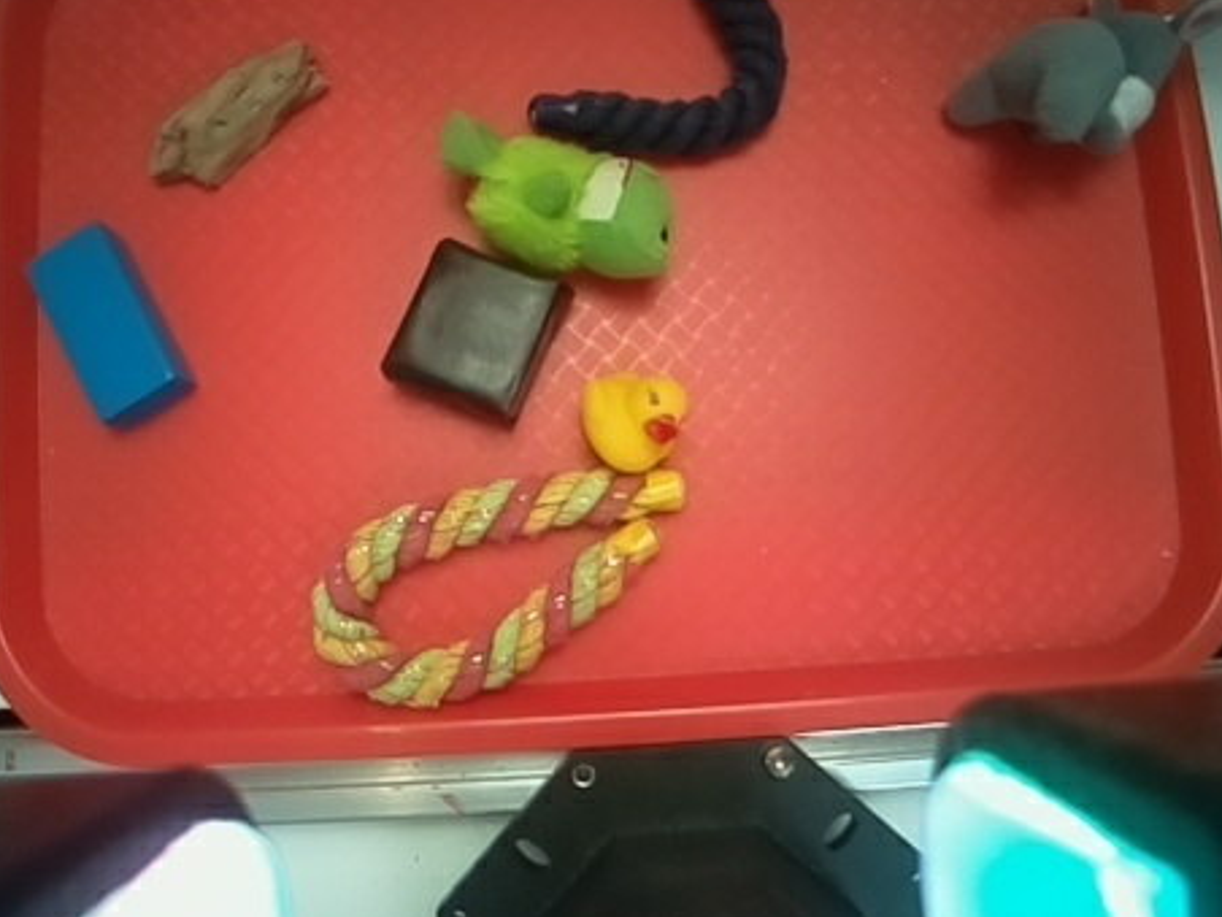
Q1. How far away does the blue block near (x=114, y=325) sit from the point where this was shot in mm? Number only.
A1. 279

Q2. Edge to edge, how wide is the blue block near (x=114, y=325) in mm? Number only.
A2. 33

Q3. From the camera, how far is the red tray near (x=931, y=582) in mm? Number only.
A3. 291

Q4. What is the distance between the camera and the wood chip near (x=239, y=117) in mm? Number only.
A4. 285

